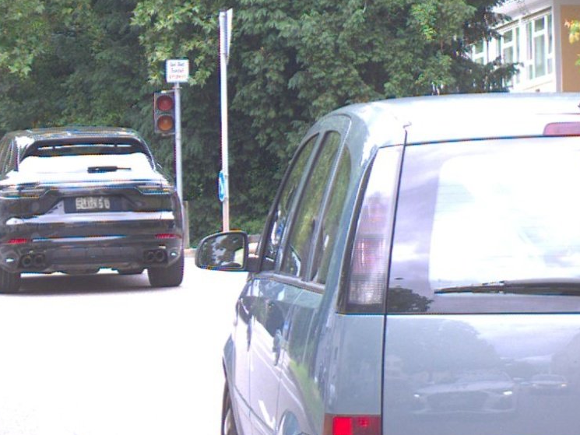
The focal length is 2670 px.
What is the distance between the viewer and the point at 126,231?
25.8 m

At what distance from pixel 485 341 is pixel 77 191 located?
19601mm

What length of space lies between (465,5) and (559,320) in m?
41.3

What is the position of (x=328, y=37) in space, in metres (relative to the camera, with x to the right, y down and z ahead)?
(0.69, -3.15, 47.09)

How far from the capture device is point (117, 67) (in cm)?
5314

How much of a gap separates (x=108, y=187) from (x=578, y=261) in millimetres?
19227

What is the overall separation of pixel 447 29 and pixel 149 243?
865 inches

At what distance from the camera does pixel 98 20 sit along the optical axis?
5453 cm

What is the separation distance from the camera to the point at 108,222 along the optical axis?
2578cm

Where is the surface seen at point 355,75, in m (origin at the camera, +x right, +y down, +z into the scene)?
(1.16, -2.53, 47.63)

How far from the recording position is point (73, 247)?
25815 mm

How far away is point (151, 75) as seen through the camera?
51436 mm

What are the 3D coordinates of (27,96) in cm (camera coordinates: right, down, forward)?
(-535, -246, 5422)

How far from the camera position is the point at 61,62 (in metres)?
54.3

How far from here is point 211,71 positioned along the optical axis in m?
48.9

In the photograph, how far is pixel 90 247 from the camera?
25.7m
